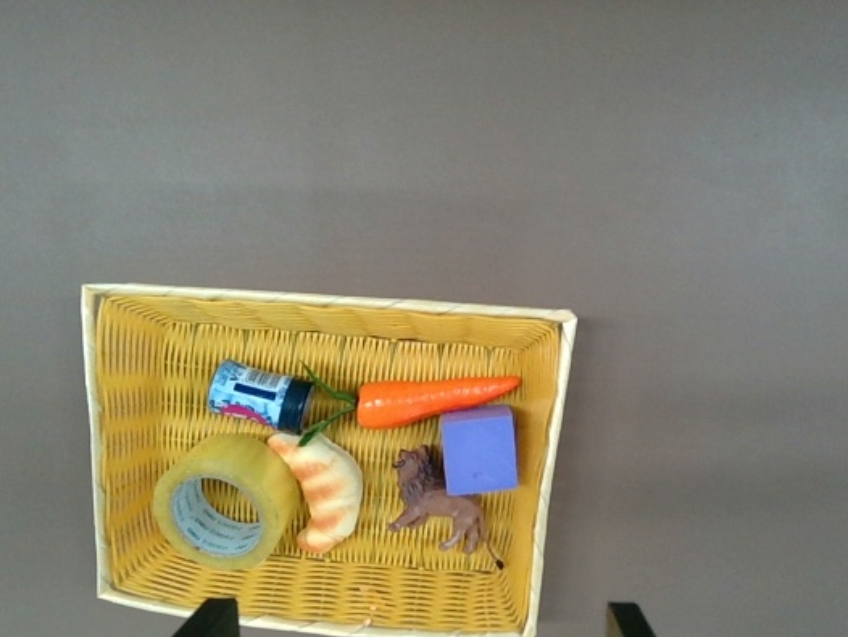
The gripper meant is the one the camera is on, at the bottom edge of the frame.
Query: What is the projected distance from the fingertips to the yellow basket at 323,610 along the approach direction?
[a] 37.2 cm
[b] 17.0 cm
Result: a
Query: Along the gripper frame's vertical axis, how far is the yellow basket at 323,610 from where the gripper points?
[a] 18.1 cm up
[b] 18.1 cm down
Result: b
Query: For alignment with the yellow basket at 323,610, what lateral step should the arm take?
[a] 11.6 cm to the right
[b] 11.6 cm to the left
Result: b
